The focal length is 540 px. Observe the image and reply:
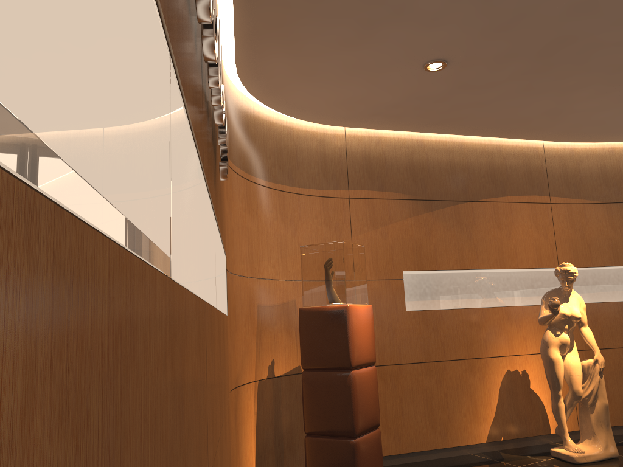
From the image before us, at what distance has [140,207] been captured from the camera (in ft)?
2.11

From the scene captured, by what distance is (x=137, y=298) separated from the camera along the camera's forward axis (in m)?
0.58

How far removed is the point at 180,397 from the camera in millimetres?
941

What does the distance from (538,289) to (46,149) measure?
624cm

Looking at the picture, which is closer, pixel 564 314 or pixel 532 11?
pixel 532 11

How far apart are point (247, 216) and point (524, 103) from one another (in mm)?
2807

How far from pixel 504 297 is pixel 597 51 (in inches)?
105

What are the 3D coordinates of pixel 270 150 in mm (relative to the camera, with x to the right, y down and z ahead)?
(-378, -764, 4962)

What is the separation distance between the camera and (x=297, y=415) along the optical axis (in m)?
4.73

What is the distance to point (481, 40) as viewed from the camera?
3.87 m

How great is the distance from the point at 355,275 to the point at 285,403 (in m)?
1.31

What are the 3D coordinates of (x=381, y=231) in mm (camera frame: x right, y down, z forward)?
(708, -22, 5481)

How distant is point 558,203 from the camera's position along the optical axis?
20.5 feet

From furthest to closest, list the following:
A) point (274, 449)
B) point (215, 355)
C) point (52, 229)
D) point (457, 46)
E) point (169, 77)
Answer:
point (274, 449), point (457, 46), point (215, 355), point (169, 77), point (52, 229)

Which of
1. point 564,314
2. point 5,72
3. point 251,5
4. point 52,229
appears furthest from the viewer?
point 564,314

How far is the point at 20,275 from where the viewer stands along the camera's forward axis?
278 millimetres

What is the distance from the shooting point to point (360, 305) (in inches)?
169

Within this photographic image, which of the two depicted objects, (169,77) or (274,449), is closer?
(169,77)

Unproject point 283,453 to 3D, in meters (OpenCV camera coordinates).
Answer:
(-0.24, 1.86, 4.54)

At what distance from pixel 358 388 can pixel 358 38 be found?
2539mm

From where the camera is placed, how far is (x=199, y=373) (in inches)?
51.8

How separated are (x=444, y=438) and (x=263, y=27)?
412cm

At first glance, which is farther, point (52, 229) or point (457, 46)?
point (457, 46)
